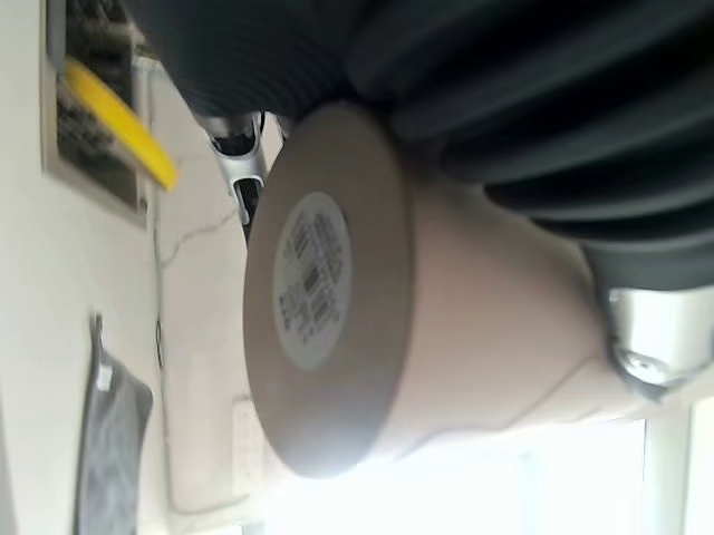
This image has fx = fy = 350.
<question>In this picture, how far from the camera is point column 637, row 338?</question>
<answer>around 8.2 centimetres</answer>
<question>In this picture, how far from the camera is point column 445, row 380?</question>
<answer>around 7.7 centimetres</answer>
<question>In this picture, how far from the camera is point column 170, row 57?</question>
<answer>around 7.4 centimetres</answer>
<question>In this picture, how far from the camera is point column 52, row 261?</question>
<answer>around 31.2 centimetres</answer>
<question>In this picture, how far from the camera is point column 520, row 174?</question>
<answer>around 6.0 centimetres</answer>
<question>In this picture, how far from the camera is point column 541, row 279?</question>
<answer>around 8.1 centimetres</answer>
